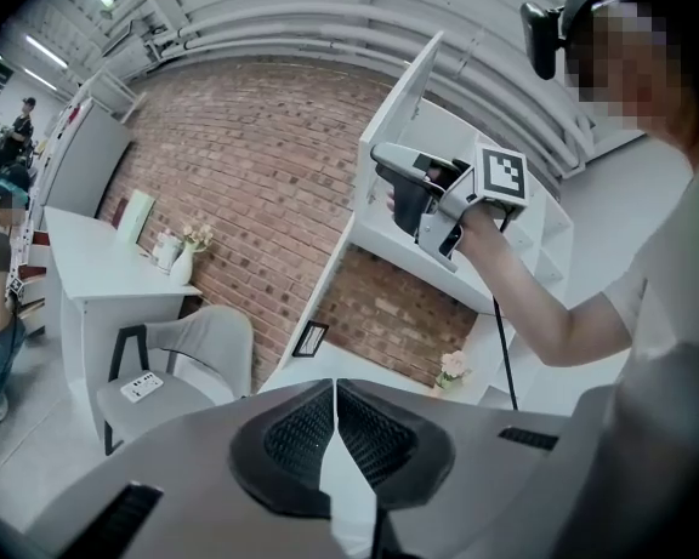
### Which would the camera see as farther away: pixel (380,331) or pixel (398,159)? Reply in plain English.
Pixel (380,331) sits farther back.

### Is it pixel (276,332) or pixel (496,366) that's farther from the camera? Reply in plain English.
Pixel (276,332) is further away.

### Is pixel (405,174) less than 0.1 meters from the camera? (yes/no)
no

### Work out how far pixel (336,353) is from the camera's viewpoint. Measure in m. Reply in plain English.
Approximately 0.734 meters.

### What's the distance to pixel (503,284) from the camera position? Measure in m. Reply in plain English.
It's about 0.191 meters away.

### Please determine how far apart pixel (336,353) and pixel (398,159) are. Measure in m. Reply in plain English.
Approximately 0.713 meters.

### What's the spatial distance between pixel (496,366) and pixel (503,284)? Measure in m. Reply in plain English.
Around 0.596 meters, point to point.

